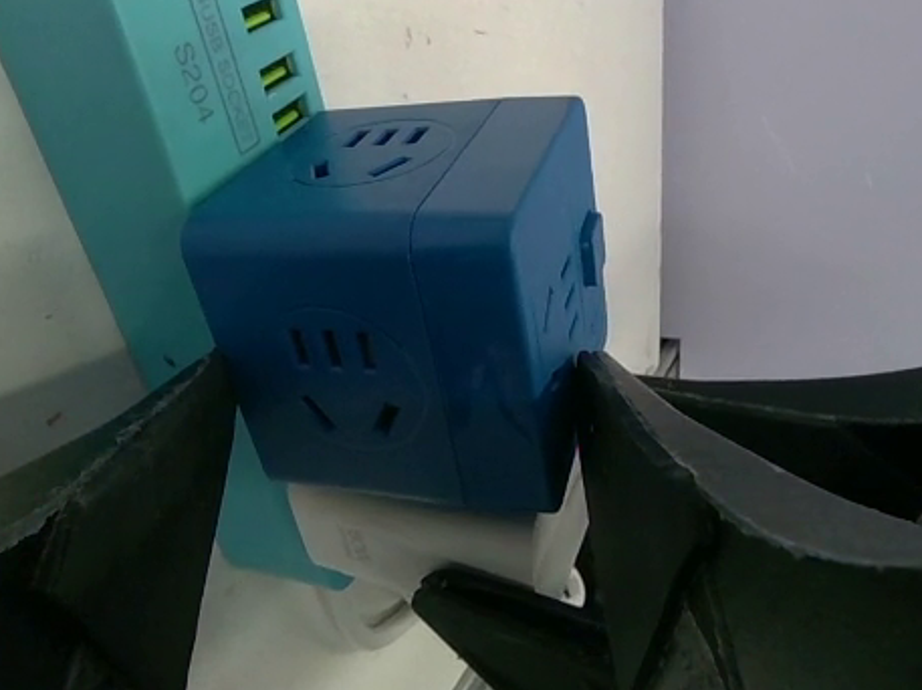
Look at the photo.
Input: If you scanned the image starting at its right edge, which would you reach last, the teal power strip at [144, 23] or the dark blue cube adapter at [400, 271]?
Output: The teal power strip
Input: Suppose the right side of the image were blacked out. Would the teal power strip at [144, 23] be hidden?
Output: No
